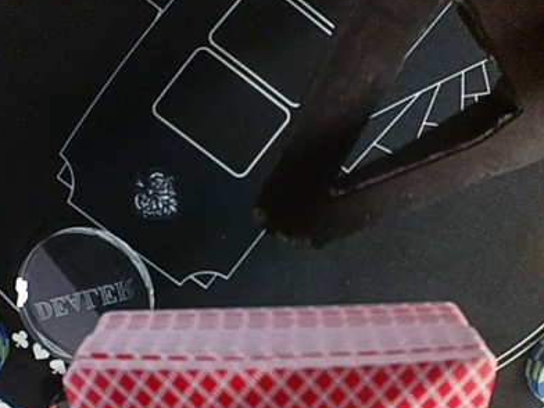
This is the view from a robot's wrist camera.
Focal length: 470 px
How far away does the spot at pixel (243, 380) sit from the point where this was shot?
roughly 5.9 cm
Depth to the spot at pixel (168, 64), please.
roughly 17.6 cm
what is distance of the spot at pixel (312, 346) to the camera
roughly 6.3 cm
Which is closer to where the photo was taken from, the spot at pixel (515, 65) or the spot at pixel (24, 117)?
the spot at pixel (515, 65)
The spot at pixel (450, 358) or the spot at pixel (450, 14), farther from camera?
the spot at pixel (450, 14)
